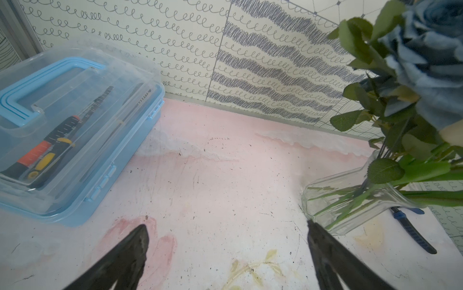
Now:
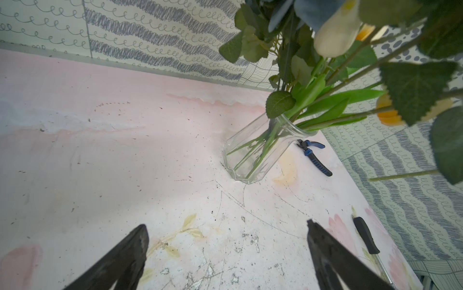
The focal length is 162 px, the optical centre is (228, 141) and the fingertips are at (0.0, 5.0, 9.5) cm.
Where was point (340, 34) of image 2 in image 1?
out of view
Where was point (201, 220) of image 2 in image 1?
[280, 258]
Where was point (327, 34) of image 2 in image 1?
[456, 131]
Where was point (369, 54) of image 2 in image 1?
out of view
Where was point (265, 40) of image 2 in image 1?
[375, 115]
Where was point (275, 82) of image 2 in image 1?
[374, 143]
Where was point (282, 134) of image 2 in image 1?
[381, 197]
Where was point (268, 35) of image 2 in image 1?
[383, 117]
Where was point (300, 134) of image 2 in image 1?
[406, 203]
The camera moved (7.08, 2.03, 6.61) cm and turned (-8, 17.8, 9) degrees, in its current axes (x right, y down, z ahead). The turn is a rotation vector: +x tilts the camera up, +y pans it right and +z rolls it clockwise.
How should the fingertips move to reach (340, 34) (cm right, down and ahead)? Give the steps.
In image 1: out of view, so can't triangulate
Estimated depth ≈ 13.7 cm
Right of the camera ≈ 9.5 cm
Down from the camera ≈ -8.4 cm
From the fingertips = (right, down, depth) − fingertips = (9.5, -8.4, 13.7) − (0.0, 5.0, 9.5) = (9.5, -13.4, 4.2) cm
Between the fingers? no
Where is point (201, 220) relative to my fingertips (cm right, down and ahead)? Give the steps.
In image 1: (280, 258)
Lens distortion: small
Corrected for the turn = (280, 258) rotated by (8, -17.8, -9) degrees = (240, 217)
Disparity in x = 240 − 201 = 39 px
Pixels from centre = 240 − 228 = 12 px
Depth = (focal length × move right − pixels from centre × move ahead) / disparity = (162 × 7.08 − 12 × 6.61) / 39 = (1146.96 − 79.32) / 39 = 1067.64 / 39 = 27.4 cm
Right of the camera ≈ -4.6 cm
Down from the camera ≈ 12.5 cm
From the fingertips = (right, down, depth) − fingertips = (-4.6, 12.5, 27.4) − (0.0, 5.0, 9.5) = (-4.6, 7.5, 17.9) cm
Between the fingers? no
